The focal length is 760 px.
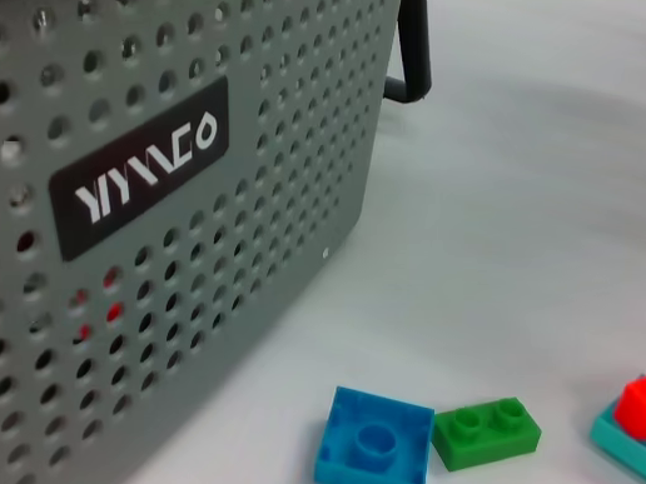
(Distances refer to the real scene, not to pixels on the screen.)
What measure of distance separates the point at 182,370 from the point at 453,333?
0.383 feet

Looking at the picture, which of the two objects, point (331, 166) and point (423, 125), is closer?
point (331, 166)

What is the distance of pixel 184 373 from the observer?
220 mm

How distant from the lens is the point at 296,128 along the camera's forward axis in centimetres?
23.0

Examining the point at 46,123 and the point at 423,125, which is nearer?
the point at 46,123

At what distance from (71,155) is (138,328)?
57mm

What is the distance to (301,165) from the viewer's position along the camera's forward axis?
24.3 cm

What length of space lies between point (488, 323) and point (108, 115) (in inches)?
7.54

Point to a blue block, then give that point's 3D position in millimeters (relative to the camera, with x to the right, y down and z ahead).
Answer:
(373,448), at (15, 62, 233)

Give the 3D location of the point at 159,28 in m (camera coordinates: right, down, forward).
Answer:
(-0.034, -0.045, 0.159)

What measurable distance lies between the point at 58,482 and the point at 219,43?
112 millimetres

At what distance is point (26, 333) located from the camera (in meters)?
0.156

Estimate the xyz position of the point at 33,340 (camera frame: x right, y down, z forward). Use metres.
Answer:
(-0.060, 0.021, 0.158)

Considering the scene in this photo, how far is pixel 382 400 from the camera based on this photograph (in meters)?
0.243

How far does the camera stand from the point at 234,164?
20.3cm

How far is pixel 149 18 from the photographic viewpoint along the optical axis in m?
0.152

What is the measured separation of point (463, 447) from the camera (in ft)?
0.774
